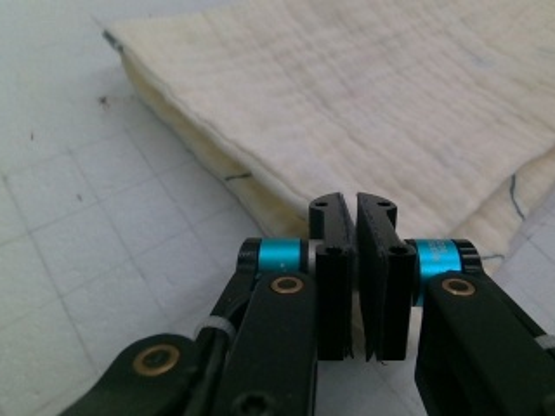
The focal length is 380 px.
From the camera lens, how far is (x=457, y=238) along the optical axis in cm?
13.0

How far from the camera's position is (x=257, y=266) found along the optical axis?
83 mm

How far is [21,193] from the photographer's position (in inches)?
4.93

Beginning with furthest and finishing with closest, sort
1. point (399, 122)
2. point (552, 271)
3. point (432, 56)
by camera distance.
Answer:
point (432, 56), point (399, 122), point (552, 271)

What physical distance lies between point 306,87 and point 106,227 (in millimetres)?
95

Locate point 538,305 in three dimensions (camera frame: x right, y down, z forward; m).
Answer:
(0.089, 0.033, 0.119)

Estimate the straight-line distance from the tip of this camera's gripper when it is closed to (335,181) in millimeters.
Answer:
18

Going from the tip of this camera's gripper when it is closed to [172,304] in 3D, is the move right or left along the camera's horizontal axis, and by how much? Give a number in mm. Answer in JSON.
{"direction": "left", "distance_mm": 50}

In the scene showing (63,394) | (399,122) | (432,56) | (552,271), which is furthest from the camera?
(432,56)

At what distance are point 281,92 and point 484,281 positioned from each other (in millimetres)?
110

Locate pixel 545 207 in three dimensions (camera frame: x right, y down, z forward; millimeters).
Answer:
(109, 0, 142)

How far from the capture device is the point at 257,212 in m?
0.112

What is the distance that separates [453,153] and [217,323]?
0.125 meters

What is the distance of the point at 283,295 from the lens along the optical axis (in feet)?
0.220

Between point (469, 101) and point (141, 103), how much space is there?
146 mm

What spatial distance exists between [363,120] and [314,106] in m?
0.021

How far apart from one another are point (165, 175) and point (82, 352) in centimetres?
5.9

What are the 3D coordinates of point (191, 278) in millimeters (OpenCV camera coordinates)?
(-25, 21, 115)

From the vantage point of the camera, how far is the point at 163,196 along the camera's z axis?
12.9 cm

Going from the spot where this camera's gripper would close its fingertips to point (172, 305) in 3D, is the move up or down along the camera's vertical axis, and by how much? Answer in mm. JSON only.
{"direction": "down", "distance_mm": 20}

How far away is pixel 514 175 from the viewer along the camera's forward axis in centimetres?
14.9

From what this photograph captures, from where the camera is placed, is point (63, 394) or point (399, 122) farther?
point (399, 122)

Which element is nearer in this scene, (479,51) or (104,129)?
(104,129)

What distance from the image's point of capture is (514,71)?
18.9 cm

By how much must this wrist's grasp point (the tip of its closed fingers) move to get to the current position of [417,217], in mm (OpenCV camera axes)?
(24, -4, 4)

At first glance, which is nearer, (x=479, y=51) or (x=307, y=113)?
(x=307, y=113)

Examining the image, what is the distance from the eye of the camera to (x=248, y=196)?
0.121 meters
